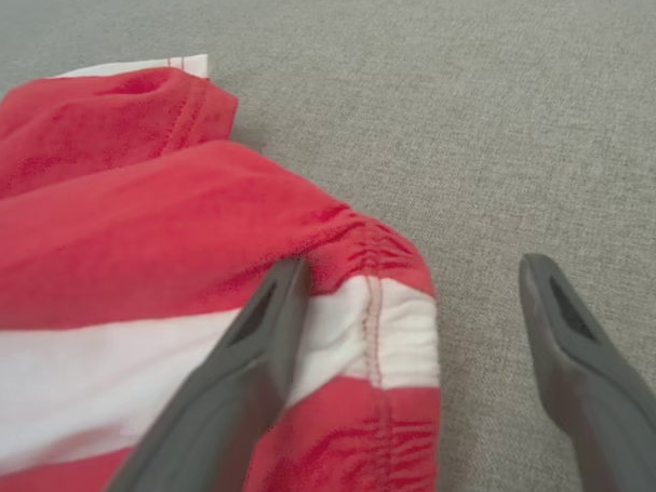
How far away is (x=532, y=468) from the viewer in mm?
122

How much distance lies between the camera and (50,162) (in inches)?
7.86

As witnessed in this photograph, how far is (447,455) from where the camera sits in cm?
12.9

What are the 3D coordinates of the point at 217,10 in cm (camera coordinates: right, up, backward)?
(-6.3, 13.8, -33.1)

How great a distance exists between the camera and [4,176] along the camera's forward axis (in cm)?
19.8

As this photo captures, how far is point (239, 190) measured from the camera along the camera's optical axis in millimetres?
125

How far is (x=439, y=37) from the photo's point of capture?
0.251m

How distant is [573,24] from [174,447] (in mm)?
246

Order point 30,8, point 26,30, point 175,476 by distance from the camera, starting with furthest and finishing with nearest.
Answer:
point 30,8 → point 26,30 → point 175,476

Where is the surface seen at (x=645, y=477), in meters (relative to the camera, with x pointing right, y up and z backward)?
(0.039, -0.029, -0.059)

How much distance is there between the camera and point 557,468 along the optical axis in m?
0.120

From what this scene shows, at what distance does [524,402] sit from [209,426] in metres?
0.088

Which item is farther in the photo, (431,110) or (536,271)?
(431,110)

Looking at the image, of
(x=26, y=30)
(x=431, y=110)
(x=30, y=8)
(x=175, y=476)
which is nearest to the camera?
(x=175, y=476)

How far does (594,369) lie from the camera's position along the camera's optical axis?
0.248 feet

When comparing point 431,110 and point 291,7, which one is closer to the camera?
point 431,110

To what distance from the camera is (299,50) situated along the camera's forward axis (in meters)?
0.273

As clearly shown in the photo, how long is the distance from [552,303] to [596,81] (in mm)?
149

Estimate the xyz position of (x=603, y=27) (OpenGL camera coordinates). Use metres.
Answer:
(0.125, 0.101, -0.226)

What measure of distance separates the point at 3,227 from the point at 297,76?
15.2 cm

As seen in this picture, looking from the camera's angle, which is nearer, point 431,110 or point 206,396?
point 206,396

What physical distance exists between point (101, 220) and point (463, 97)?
0.473 ft

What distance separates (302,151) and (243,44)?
0.340 feet
